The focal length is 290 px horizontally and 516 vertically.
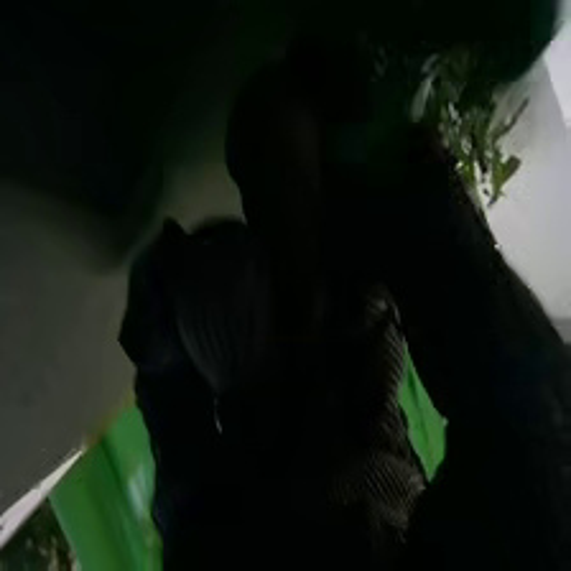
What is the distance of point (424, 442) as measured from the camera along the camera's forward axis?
1310 millimetres

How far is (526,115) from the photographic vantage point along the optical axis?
2327 millimetres

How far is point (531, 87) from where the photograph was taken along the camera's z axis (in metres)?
2.278

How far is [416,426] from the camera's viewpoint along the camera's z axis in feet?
4.295

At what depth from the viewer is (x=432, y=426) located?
50.47 inches

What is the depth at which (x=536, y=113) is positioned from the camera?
2.294 meters

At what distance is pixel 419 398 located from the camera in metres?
1.284
